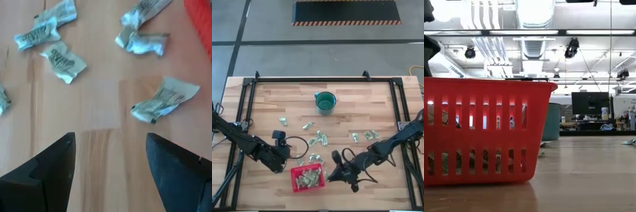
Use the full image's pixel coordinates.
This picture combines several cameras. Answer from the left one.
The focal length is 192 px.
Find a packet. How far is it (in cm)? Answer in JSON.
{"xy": [162, 98], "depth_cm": 17.0}
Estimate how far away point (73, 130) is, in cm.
19.7
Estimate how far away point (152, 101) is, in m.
0.172
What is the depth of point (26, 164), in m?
0.068
